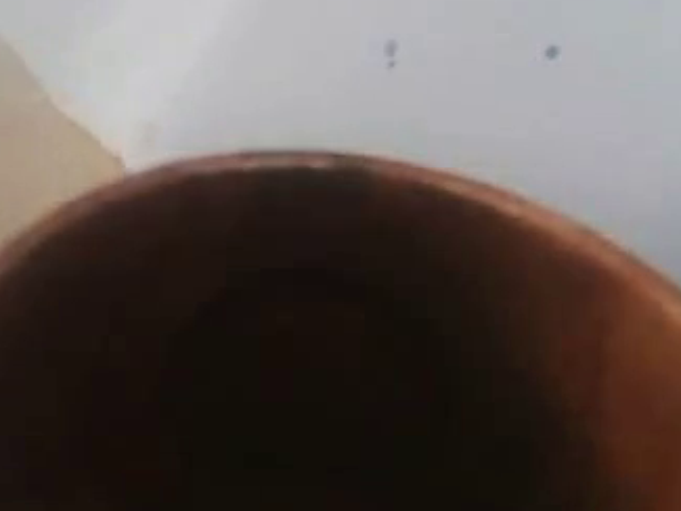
What distance separates the surface at column 185, row 105 from the camera (centimetres)? -> 36.9
depth of the surface at column 560, row 30
(in centimetres) -> 38.7
The surface at column 227, row 116 to the surface at column 577, row 174, how far (centimetres)? -> 14.8
Work out how far the surface at column 227, row 116 is from the camera's viewpoint. (in centimetres) -> 37.5
Could you estimate how far the surface at column 619, row 93 is from the camera (centimetres)? -> 41.0
